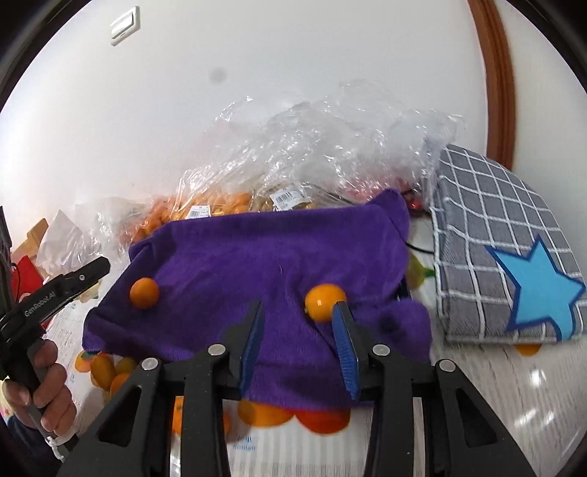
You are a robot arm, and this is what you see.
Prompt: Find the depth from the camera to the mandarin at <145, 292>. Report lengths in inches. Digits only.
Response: 8.5

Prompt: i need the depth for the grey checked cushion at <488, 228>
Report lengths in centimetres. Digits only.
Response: 20.4

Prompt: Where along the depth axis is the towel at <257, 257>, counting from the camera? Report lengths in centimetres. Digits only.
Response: 27.5

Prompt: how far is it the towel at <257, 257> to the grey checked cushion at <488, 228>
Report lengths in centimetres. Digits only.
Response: 29.4

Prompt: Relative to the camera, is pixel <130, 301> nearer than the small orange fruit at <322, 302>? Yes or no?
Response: no

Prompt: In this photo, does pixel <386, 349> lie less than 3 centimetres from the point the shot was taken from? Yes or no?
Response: no

